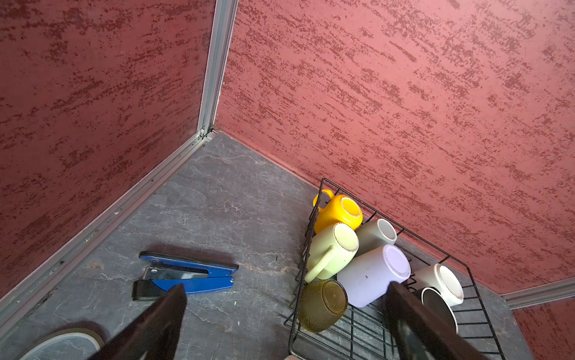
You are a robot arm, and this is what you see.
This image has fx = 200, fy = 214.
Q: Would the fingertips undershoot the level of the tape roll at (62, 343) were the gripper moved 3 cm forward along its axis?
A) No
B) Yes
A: B
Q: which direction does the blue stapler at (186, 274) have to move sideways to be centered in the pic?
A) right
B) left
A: A
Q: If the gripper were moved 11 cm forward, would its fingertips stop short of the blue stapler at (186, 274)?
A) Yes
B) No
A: A
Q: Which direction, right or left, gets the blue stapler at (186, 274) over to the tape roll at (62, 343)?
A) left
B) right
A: A
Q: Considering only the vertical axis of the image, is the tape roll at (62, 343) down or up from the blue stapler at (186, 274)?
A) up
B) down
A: B
